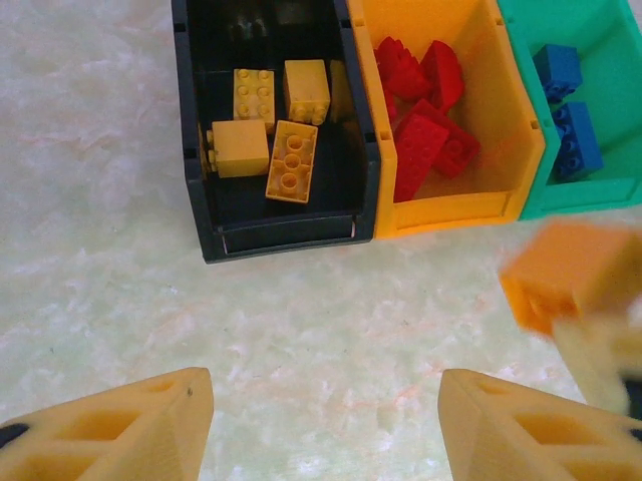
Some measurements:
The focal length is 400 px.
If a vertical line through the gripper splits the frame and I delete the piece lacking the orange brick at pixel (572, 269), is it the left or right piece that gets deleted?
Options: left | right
left
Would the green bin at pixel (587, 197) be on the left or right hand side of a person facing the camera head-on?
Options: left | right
left
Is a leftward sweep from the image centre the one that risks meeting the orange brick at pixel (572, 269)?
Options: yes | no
no
